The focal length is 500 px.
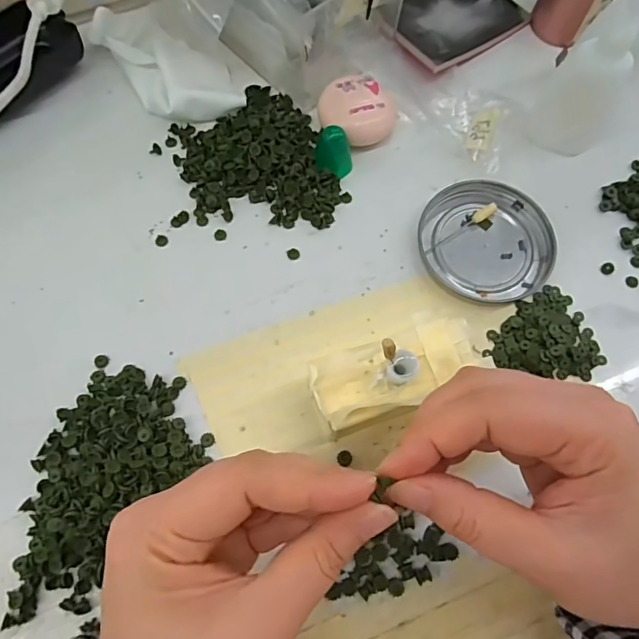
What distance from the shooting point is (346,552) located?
0.168 metres

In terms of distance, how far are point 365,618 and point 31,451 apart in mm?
181

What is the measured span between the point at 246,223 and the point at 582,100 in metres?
0.211

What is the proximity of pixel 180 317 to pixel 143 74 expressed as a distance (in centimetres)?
16.9

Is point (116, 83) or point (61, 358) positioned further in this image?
point (116, 83)

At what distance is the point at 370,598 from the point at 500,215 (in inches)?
8.96

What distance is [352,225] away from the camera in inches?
12.05

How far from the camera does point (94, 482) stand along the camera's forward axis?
23.8 cm

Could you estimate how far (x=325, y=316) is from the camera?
28.5 cm

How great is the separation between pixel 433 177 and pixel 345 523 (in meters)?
0.228

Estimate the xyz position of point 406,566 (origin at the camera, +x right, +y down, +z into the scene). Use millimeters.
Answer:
(42, 118, 236)

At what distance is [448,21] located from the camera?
0.354 metres

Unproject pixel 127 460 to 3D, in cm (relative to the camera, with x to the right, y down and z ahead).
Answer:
(-9.2, 6.8, 24.2)

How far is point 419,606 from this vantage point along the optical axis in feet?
0.768

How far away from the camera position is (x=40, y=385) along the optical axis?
26.7 cm

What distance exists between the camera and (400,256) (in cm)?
29.8

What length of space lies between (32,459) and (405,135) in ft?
0.925

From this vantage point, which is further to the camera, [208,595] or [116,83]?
[116,83]

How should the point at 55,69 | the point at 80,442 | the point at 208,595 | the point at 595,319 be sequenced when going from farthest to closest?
the point at 55,69 > the point at 595,319 > the point at 80,442 > the point at 208,595

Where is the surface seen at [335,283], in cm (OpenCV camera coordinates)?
(0.9, -2.1, 29.2)

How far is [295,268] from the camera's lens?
11.64 inches

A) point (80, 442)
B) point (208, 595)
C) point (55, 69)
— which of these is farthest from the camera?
point (55, 69)
